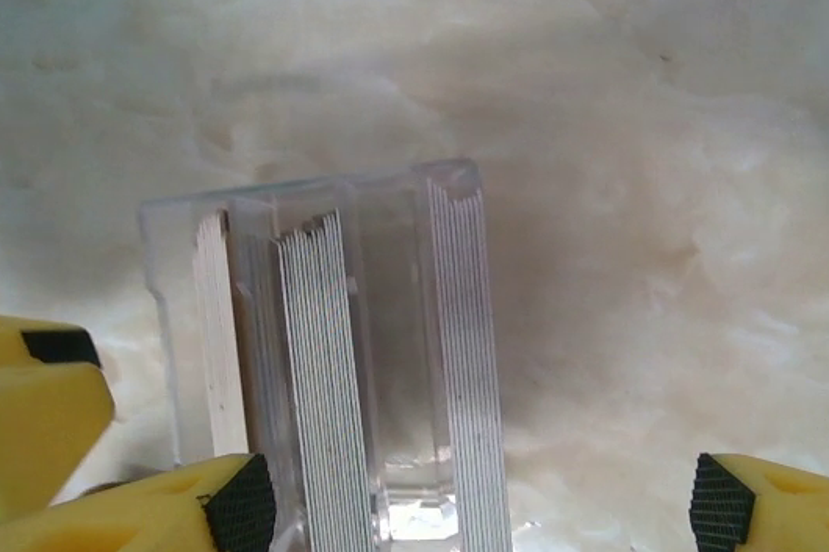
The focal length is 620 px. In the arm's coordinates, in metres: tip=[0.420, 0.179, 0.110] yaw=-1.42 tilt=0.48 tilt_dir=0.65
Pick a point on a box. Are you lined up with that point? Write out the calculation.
Box: at (326, 401)
Going straight down, the gripper lands at: (511, 437)
Offset right in the picture ≈ -0.043 m
Offset up in the picture ≈ 0.002 m
Picture right, in the arm's axes = (cos(yaw), sin(yaw)) = (cos(-1.42), sin(-1.42)) = (0.150, -0.989)
Picture up, in the arm's axes = (-sin(yaw), cos(yaw)) = (0.989, 0.150)
Move = offset right × picture right + offset up × picture up = -0.043 × (0.150, -0.989) + 0.002 × (0.989, 0.150) = (-0.004, 0.043) m
Goal = tip + move = (0.420, 0.179) + (-0.004, 0.043) = (0.416, 0.222) m
Distance to move = √((-0.004)² + 0.043²) = 0.043 m
Lined up (within 0.02 m)? 0.043 ≥ 0.02, so no
